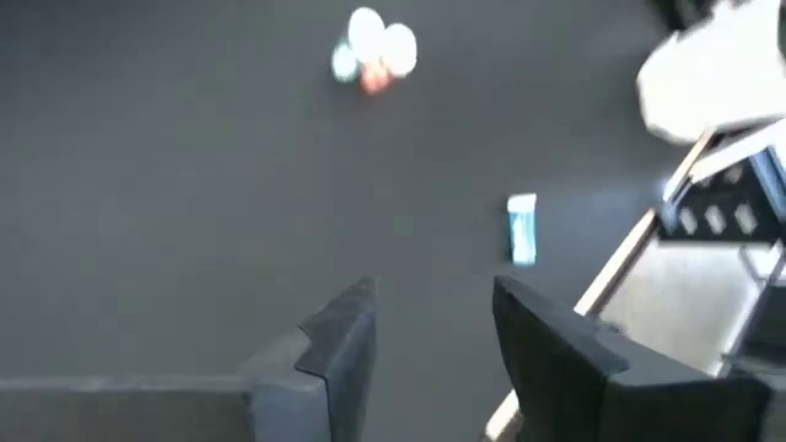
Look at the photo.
Input: The white cap at (399,44): lateral and vertical shift needed to align the TCP?
Output: 0.3 inches left / 3.2 inches up
Input: From where this photo was taken, how far away is the white cap at (399,44)?
Output: 11.9 inches
